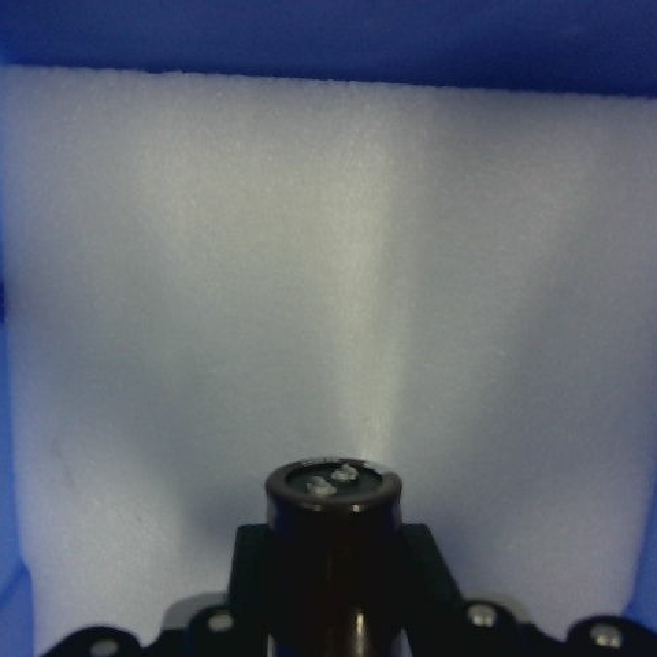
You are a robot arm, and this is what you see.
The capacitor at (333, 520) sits 1.6 in from the gripper's fingertips.
